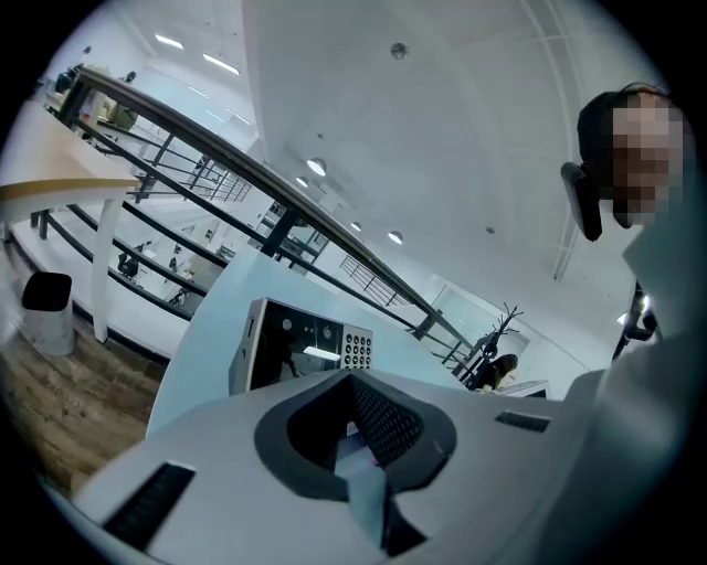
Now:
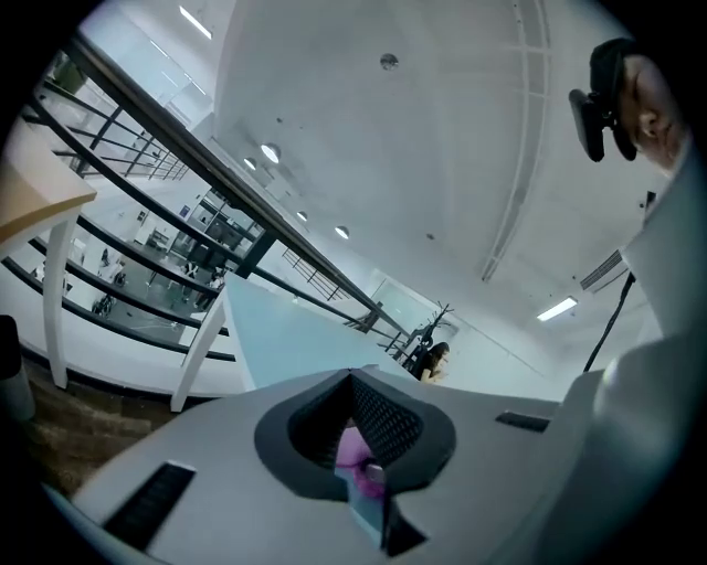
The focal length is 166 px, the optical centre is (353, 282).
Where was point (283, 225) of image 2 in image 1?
[307, 205]
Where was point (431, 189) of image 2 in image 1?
[482, 176]
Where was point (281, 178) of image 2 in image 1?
[331, 191]
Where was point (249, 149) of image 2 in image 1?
[299, 169]
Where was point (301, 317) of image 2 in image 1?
[321, 297]
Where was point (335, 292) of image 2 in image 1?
[394, 297]
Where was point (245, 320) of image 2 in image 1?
[237, 277]
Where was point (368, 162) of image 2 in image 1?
[411, 160]
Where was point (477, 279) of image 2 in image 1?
[549, 278]
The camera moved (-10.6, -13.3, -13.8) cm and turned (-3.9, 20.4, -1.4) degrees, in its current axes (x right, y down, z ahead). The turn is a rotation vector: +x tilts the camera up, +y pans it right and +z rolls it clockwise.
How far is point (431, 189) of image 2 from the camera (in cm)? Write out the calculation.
In image 1: (482, 176)
Lens distortion: too large to triangulate
Depth by eye ≈ 279.2 cm
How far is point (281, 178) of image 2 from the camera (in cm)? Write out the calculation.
In image 1: (331, 191)
Lens distortion: too large to triangulate
Depth by eye ≈ 502.6 cm
